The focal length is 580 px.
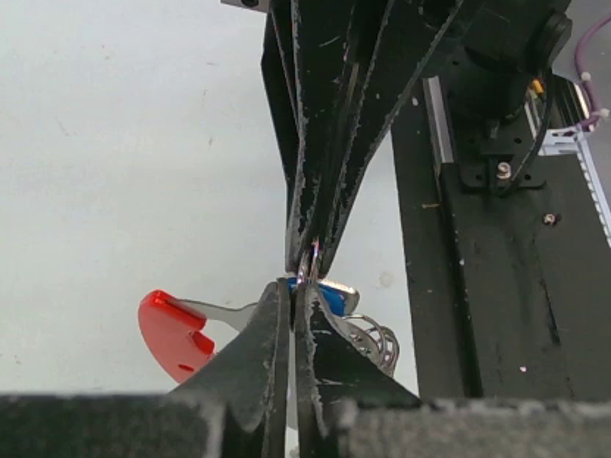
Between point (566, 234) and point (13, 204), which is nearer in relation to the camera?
point (566, 234)

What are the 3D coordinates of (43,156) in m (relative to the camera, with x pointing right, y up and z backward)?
(-0.239, 0.066, -0.517)

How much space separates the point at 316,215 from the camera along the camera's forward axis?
0.515 ft

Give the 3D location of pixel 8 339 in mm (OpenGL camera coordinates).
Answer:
(-219, -82, -418)

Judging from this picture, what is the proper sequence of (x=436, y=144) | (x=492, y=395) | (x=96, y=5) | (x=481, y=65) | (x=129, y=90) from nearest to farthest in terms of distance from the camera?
(x=492, y=395)
(x=481, y=65)
(x=436, y=144)
(x=129, y=90)
(x=96, y=5)

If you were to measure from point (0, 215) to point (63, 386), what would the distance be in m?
0.174

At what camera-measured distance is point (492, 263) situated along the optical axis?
442 millimetres

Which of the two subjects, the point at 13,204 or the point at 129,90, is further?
the point at 129,90

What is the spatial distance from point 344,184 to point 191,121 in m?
0.415

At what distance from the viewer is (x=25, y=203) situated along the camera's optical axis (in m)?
0.489

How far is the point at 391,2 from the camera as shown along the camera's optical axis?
11.6 cm

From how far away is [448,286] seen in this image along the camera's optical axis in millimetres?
446

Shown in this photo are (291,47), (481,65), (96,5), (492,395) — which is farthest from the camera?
(96,5)

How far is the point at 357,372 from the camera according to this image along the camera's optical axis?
0.089 metres

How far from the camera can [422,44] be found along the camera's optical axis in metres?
0.120

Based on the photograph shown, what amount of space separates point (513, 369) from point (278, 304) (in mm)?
317

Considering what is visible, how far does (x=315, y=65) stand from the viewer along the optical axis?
0.132m

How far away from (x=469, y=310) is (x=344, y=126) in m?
0.312

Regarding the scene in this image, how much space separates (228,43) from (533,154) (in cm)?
32.5

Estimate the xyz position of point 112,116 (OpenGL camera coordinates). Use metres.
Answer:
(-0.184, 0.107, -0.543)

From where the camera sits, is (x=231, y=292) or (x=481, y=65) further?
(x=481, y=65)

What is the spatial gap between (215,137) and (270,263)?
5.70 inches

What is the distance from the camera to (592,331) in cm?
40.8
